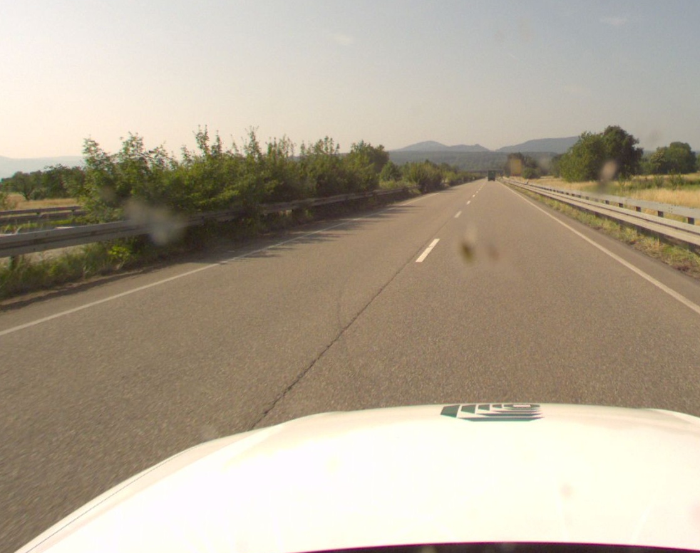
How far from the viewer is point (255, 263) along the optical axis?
38.5ft

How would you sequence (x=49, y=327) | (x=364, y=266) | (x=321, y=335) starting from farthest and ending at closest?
(x=364, y=266), (x=49, y=327), (x=321, y=335)

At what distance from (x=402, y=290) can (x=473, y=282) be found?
114 cm

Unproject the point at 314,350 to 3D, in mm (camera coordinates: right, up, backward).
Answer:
(-261, -624, -5779)

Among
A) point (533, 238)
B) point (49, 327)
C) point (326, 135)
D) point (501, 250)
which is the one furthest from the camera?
point (326, 135)

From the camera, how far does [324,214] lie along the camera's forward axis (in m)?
25.0

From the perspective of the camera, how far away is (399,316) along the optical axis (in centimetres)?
688

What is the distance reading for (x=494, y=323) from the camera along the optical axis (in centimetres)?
636

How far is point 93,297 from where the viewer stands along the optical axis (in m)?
8.92

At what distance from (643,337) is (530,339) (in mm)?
1083

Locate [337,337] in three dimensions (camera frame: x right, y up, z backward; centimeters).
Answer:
(-8, -56, -620)

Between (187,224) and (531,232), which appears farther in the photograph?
(531,232)

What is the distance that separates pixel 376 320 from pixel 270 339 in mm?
1117

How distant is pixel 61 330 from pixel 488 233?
11.1 meters

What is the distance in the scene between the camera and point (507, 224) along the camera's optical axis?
18.7 metres

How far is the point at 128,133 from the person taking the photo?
13527 mm

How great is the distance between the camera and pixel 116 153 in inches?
527

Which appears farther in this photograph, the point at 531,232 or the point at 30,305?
the point at 531,232

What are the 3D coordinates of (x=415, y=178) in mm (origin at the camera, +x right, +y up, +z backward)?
(6403, 9185, -57975)

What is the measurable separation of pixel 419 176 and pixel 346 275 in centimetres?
4974

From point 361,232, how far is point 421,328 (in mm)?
11136

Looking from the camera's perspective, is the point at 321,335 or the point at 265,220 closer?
the point at 321,335

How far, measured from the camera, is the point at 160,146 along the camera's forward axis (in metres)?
13.5
